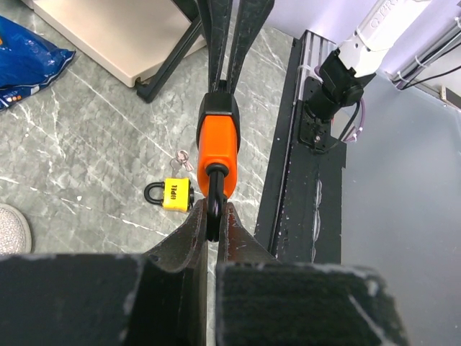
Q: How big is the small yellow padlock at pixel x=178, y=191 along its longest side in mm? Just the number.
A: 69
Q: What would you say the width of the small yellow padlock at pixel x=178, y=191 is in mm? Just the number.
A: 45
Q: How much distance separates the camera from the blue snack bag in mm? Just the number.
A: 423
